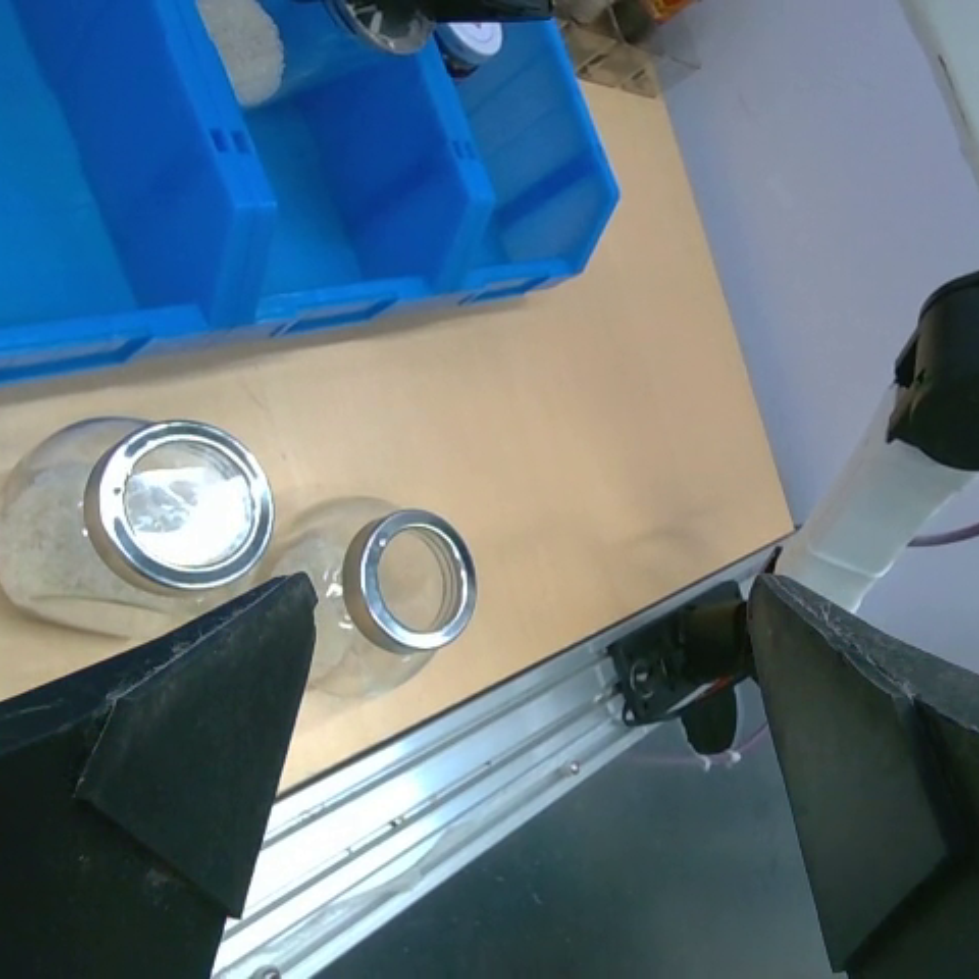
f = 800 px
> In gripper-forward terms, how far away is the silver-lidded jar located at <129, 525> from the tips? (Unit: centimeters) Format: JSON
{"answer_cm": 9.6}
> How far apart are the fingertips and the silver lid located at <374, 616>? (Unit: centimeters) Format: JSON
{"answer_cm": 22.3}
